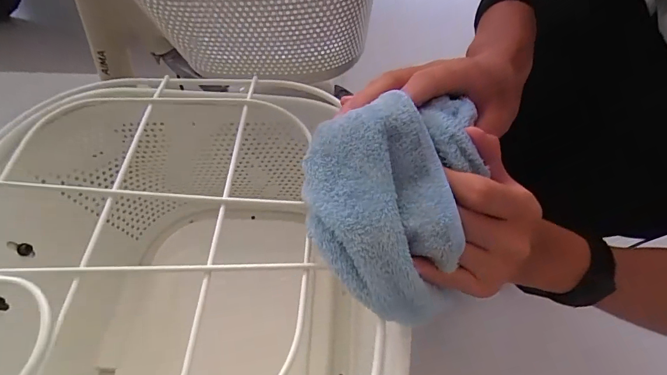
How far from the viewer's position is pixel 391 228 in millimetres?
214

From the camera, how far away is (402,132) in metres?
0.229

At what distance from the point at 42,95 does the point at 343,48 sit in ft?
2.299

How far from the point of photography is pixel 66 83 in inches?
33.05

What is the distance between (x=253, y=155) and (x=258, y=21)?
137 mm

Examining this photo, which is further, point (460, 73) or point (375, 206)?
point (460, 73)

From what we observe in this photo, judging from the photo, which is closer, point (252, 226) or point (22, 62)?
point (252, 226)

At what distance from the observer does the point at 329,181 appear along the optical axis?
0.224 m

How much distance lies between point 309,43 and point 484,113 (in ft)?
0.741

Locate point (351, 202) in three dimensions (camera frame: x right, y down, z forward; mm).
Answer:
(10, 8, 219)

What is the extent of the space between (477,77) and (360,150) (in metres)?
0.116

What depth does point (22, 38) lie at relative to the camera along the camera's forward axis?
1354mm

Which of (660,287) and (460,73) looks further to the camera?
(660,287)

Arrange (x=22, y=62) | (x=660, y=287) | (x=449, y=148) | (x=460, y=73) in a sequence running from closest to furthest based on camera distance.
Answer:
(x=449, y=148) → (x=460, y=73) → (x=660, y=287) → (x=22, y=62)

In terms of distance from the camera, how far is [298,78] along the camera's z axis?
480 millimetres

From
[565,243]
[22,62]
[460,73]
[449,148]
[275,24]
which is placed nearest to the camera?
[449,148]

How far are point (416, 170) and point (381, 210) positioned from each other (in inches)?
1.35

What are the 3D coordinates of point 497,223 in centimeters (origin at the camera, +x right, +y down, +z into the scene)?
(9.5, 2.1, 23.6)

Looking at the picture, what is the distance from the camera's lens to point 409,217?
0.222 meters

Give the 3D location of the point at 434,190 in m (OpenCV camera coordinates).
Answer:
(0.056, 0.001, 0.226)

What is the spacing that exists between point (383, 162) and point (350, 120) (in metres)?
0.031

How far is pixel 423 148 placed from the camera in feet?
0.758

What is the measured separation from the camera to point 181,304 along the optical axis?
446 mm
